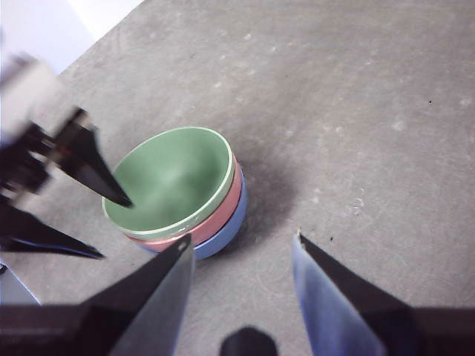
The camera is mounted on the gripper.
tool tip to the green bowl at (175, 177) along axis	29.4 cm
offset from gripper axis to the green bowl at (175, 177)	left 8.9 cm, down 8.8 cm
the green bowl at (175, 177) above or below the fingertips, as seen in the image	above
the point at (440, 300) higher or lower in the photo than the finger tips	lower
